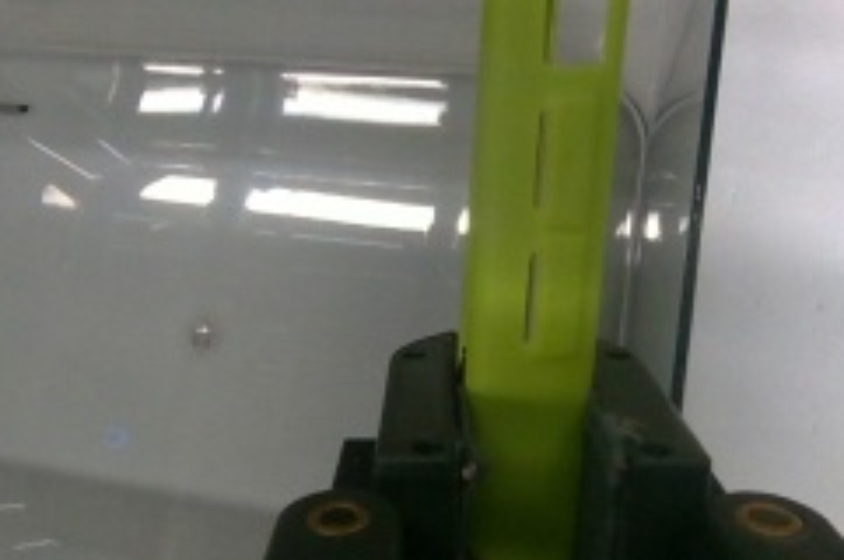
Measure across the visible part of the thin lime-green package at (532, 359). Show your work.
Actual size ≈ 1.5 cm
Opposite edges: (462, 355), (595, 364)
Size in pixels = √((595 − 462)² + (364 − 355)²) = 133 px
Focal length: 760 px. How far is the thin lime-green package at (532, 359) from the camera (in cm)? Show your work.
Distance = focal length × actual size ÷ size in pixels = 760 × 1.5 ÷ 133 = 8.6 cm
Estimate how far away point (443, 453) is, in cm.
7.7
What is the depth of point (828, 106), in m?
0.193
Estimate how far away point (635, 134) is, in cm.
20.0
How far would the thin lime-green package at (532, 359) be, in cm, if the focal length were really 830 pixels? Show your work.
Distance = focal length × actual size ÷ size in pixels = 830 × 1.5 ÷ 133 = 9.4 cm
